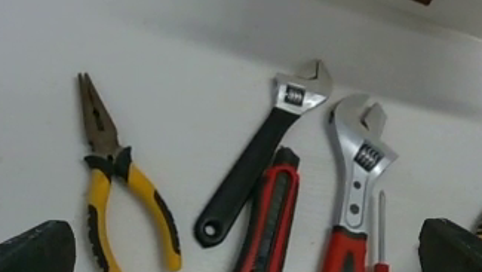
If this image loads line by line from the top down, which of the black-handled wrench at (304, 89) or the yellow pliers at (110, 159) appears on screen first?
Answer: The black-handled wrench
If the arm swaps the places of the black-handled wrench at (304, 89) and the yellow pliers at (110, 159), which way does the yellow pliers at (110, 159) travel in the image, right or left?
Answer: Right
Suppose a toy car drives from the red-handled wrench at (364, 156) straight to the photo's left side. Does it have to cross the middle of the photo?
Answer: Yes
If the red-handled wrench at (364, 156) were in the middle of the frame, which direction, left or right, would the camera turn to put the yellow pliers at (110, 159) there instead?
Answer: Left
